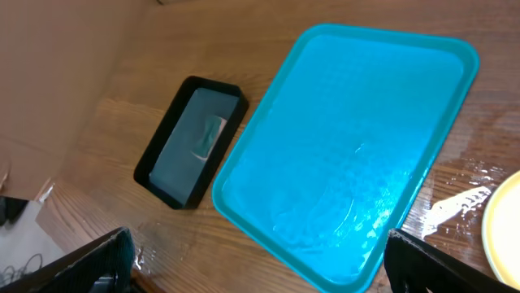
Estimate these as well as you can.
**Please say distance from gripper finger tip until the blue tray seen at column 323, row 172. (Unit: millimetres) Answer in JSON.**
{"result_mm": 340}

